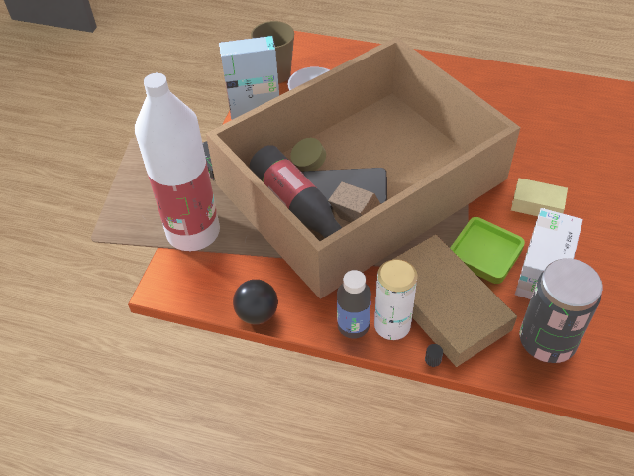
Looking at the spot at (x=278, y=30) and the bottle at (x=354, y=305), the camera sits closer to the bottle at (x=354, y=305).
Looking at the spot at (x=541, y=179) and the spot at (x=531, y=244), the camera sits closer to the spot at (x=531, y=244).
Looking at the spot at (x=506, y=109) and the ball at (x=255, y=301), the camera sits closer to the ball at (x=255, y=301).
